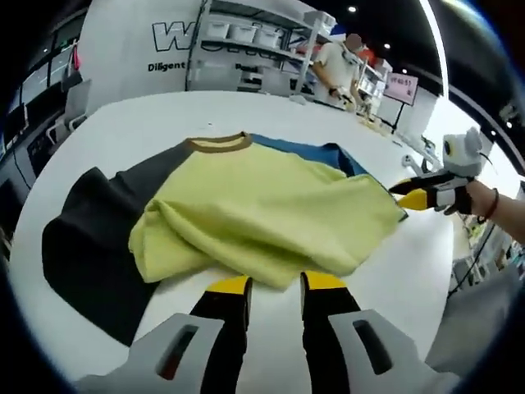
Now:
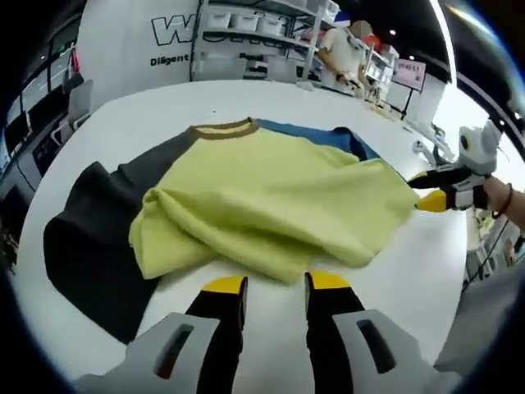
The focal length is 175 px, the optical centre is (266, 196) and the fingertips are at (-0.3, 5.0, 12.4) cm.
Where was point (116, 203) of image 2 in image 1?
[116, 209]
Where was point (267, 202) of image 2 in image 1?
[261, 214]
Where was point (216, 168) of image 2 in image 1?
[212, 181]
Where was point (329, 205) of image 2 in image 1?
[319, 218]
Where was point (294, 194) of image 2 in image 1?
[287, 208]
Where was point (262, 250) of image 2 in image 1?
[257, 259]
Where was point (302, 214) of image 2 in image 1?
[292, 227]
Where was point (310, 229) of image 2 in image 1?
[300, 241]
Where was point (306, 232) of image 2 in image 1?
[296, 244]
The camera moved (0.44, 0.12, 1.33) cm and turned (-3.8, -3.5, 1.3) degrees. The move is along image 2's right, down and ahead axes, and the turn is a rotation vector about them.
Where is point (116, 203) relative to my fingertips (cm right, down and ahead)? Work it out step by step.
In image 1: (116, 209)
Lens distortion: large, but it has little effect on this depth
Corrected for the turn = (116, 209) rotated by (3.8, 3.5, -1.3) degrees = (134, 200)
Shift in x = 134 − 116 = 18 px
Pixels from centre = 134 − 266 = -132 px
Depth = (focal length × move right − pixels from centre × move ahead) ÷ shift = (175 × 0.44 − (-132) × 1.33) ÷ 18 = (77 − (-175.56)) ÷ 18 = 252.56 ÷ 18 = 14.0 cm
Right of the camera ≈ -16.6 cm
Down from the camera ≈ 0.8 cm
From the fingertips = (right, down, depth) − fingertips = (-16.6, 0.8, 14.0) − (-0.3, 5.0, 12.4) = (-16.3, -4.2, 1.6) cm
Between the fingers? no
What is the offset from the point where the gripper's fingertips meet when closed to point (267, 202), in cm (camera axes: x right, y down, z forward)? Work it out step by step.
In image 1: (261, 214)
Lens distortion: small
Corrected for the turn = (261, 214) rotated by (3.8, 3.5, -1.3) degrees = (272, 202)
Shift in x = 272 − 267 = 5 px, too small to triangulate
Depth by eye ≈ 14.2 cm
Right of the camera = (x − centre x) × depth ÷ focal length = (267 − 266) × 14.2 ÷ 175 = 0.1 cm
Down from the camera = (y − centre y) × depth ÷ focal length = (202 − 196) × 14.2 ÷ 175 = 0.5 cm
From the fingertips = (right, down, depth) − fingertips = (0.1, 0.5, 14.2) − (-0.3, 5.0, 12.4) = (0.4, -4.5, 1.8) cm
Between the fingers? no
